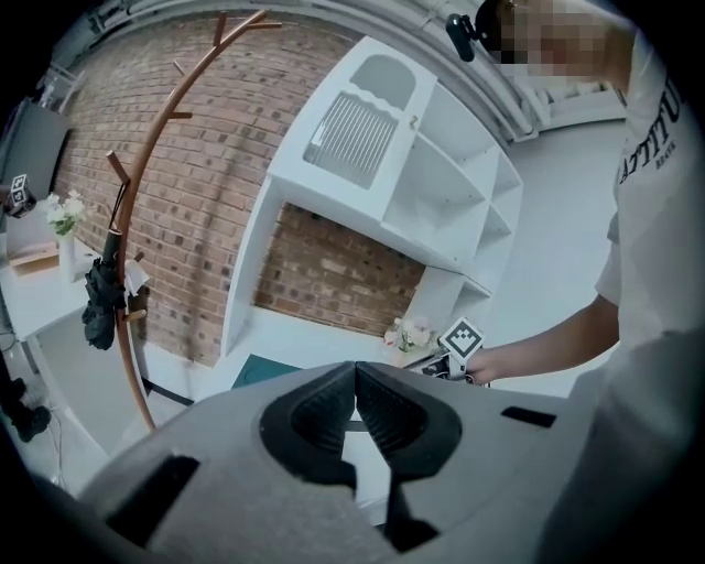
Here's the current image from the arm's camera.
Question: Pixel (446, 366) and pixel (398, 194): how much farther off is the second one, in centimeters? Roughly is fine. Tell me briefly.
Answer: Behind pixel (446, 366), at a greater camera distance, sits pixel (398, 194), by 38 cm.

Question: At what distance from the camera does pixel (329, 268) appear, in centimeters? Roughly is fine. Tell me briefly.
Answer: The distance between the lens and pixel (329, 268) is 73 cm.

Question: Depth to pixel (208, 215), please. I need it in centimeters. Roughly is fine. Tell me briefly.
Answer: The camera sees pixel (208, 215) at a depth of 53 cm.

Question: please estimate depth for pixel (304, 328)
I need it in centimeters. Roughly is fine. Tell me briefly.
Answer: Looking through the camera, pixel (304, 328) is about 68 cm away.

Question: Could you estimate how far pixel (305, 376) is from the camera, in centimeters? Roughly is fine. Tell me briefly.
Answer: Pixel (305, 376) appears at a camera distance of 8 cm.

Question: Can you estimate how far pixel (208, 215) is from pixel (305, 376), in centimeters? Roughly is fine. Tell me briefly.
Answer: In the real scene, pixel (305, 376) and pixel (208, 215) are separated by 79 cm, point to point.

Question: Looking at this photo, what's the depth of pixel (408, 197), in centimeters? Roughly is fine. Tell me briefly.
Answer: The camera is separated from pixel (408, 197) by 67 cm.

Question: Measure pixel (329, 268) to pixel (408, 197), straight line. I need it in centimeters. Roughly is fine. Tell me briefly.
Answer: As the crow flies, pixel (329, 268) to pixel (408, 197) is 47 cm.

